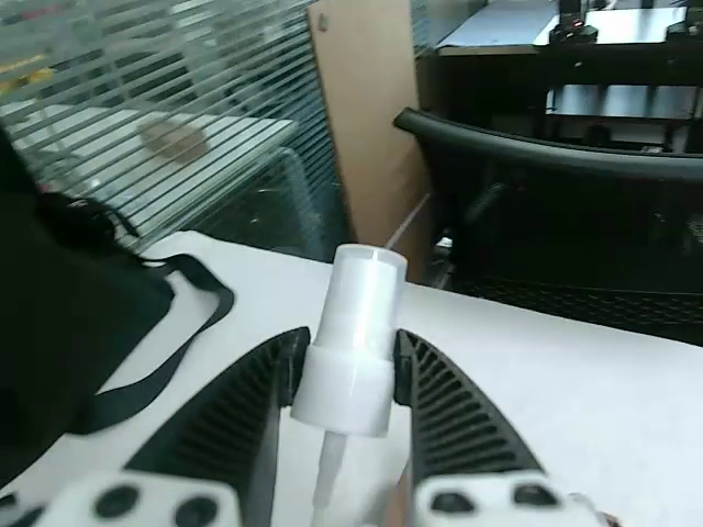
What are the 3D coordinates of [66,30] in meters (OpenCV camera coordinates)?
(-0.442, -0.349, 0.738)

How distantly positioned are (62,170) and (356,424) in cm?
81.4

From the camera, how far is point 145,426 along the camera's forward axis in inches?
21.19

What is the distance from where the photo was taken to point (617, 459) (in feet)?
1.417

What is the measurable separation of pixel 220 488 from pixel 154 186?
92.5 cm

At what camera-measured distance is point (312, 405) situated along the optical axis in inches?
4.94

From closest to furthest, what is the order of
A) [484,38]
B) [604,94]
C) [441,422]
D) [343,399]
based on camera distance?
[441,422] → [343,399] → [604,94] → [484,38]

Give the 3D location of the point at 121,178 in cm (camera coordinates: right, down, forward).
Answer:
(-41.5, -14.7, 85.5)

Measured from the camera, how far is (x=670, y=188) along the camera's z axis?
535 mm

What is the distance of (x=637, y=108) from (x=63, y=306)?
1.157m

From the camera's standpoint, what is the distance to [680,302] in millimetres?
659

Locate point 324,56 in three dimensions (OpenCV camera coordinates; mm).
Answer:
(-83, -453, 1084)

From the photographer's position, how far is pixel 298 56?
45.31 inches

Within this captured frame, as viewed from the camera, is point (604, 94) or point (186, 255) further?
point (604, 94)

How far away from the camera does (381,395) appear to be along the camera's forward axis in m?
0.129

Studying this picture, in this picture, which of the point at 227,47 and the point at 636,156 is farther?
the point at 227,47

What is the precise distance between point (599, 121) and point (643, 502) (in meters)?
0.942

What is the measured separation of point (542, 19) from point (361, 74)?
0.812 meters

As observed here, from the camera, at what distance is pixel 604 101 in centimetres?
114.6

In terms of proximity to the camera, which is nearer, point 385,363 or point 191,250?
point 385,363

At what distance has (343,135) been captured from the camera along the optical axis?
3.919ft

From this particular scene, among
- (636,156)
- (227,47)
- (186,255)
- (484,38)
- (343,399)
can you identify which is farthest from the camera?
(484,38)

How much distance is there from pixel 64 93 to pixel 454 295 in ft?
2.142
